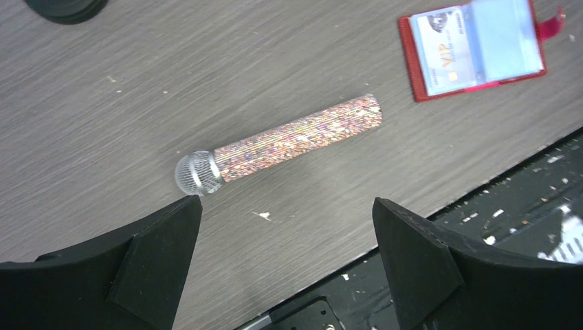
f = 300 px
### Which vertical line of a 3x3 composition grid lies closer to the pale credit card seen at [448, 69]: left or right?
Right

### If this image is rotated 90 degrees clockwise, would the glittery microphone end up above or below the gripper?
Above

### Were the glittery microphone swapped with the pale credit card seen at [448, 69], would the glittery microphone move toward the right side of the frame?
Yes

